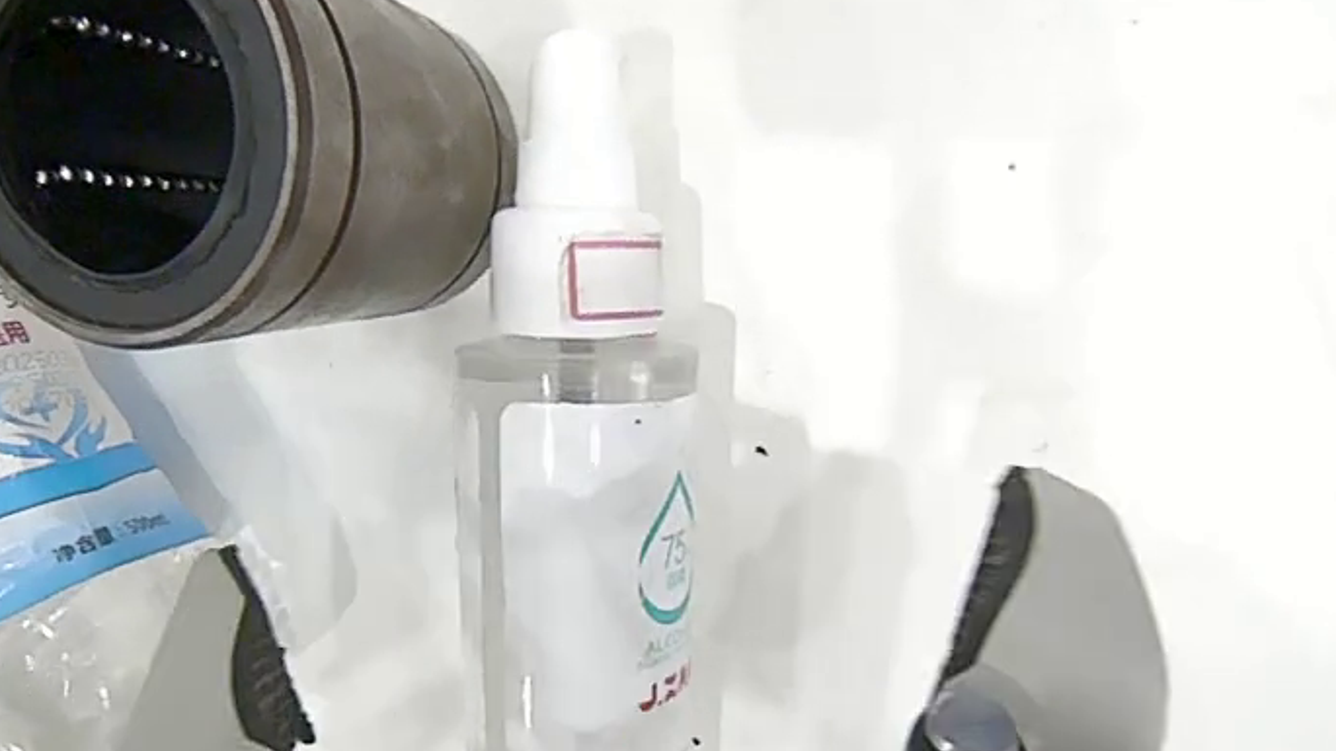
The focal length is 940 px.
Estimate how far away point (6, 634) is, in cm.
14.6
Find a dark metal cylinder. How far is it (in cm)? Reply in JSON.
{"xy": [184, 127], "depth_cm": 13.7}
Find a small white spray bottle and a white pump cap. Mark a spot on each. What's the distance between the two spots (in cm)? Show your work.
Small white spray bottle: at (574, 406), depth ≈ 11.9 cm
White pump cap: at (574, 250), depth ≈ 12.8 cm
Offset across the image ≈ 2.2 cm
Depth offset = 12.8 − 11.9 = 0.9 cm
Total distance = √(offset across the image² + depth offset²) = √(2.2² + 0.9²) = 2.4 cm
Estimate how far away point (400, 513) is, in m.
0.186
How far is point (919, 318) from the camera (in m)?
0.155
